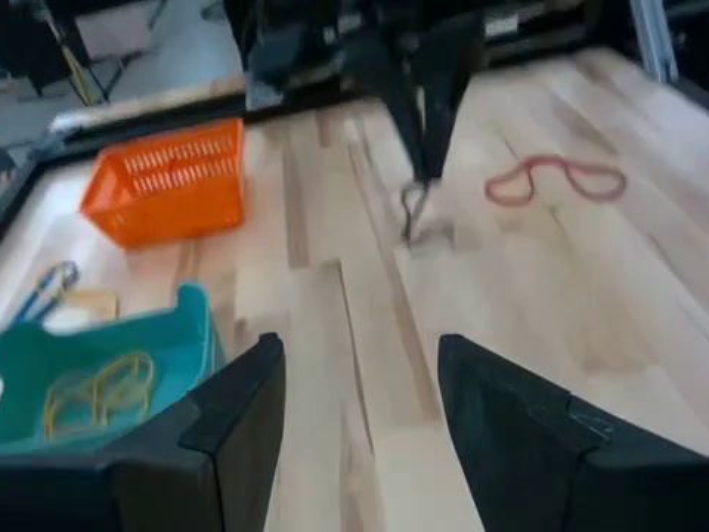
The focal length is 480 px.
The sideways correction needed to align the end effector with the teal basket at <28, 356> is 21.3 centimetres left.
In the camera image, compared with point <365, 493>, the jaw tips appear higher.
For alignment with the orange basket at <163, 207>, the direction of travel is left.
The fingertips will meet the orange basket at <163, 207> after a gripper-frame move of 15.3 centimetres left, 3.8 centimetres down and 32.6 centimetres forward.
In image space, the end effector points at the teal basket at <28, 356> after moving down.
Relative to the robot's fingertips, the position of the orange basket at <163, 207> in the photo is higher.
